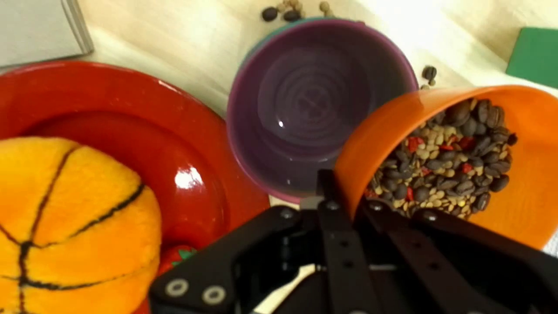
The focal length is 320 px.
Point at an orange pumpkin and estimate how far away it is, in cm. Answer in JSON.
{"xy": [87, 227], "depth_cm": 18.5}
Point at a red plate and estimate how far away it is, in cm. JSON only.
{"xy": [188, 152], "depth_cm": 26.0}
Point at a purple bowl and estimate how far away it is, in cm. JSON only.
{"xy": [314, 100], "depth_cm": 24.1}
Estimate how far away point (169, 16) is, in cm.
21.8
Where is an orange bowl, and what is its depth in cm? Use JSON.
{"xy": [379, 135], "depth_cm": 13.6}
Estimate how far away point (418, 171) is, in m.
0.183
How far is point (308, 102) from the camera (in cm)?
24.1
